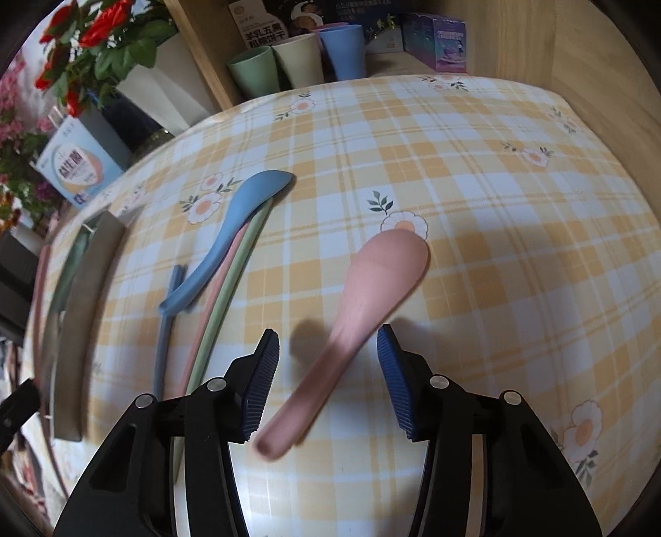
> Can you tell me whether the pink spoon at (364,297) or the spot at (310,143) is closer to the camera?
pink spoon at (364,297)
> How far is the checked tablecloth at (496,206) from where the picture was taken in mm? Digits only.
147
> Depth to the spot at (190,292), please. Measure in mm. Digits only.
162
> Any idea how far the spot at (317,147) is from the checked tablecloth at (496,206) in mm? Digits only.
163
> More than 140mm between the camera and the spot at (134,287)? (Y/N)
Y
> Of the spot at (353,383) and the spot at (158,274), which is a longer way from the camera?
spot at (158,274)
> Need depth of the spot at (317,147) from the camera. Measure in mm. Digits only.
218
